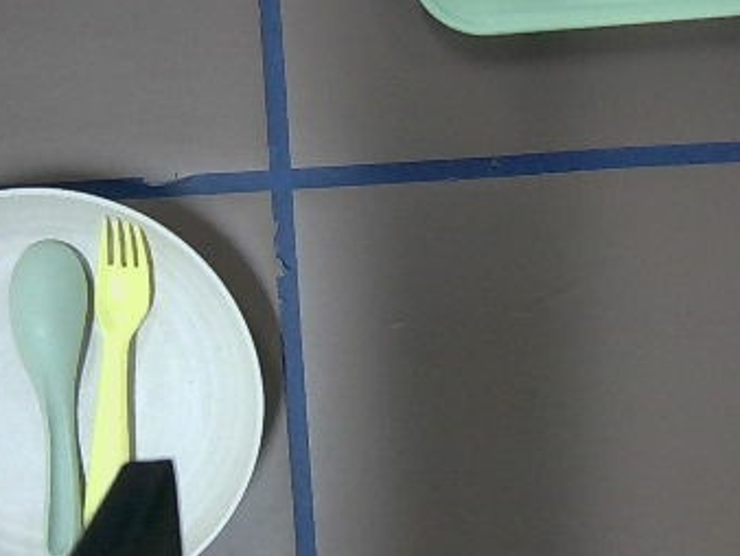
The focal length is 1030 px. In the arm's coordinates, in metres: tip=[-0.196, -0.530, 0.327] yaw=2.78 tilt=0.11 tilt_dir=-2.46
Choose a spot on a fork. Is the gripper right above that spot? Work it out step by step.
Fork: pixel (125, 261)
Spot straight below the gripper: (410, 244)
Gap right in the picture ≈ -0.133 m
Gap up in the picture ≈ -0.004 m
Picture right, in the arm's axes = (cos(yaw), sin(yaw)) = (cos(2.78), sin(2.78)) = (-0.935, 0.354)
Picture up, in the arm's axes = (-sin(yaw), cos(yaw)) = (-0.354, -0.935)
Move = gap right × picture right + gap up × picture up = -0.133 × (-0.935, 0.354) + (-0.004) × (-0.354, -0.935) = (0.126, -0.043) m
Target = tip + move = (-0.196, -0.530) + (0.126, -0.043) = (-0.070, -0.573) m
Distance to move = √(0.126² + (-0.043)²) = 0.133 m
Lined up (within 0.02 m)? 0.133 ≥ 0.02, so no
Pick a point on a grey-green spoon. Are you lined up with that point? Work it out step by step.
Grey-green spoon: pixel (49, 294)
Spot straight below the gripper: (410, 244)
Gap right in the picture ≈ -0.171 m
Gap up in the picture ≈ -0.020 m
Picture right, in the arm's axes = (cos(yaw), sin(yaw)) = (cos(2.78), sin(2.78)) = (-0.935, 0.354)
Picture up, in the arm's axes = (-sin(yaw), cos(yaw)) = (-0.354, -0.935)
Move = gap right × picture right + gap up × picture up = -0.171 × (-0.935, 0.354) + (-0.020) × (-0.354, -0.935) = (0.167, -0.042) m
Target = tip + move = (-0.196, -0.530) + (0.167, -0.042) = (-0.029, -0.572) m
Distance to move = √(0.167² + (-0.042)²) = 0.172 m
Lined up (within 0.02 m)? 0.172 ≥ 0.02, so no
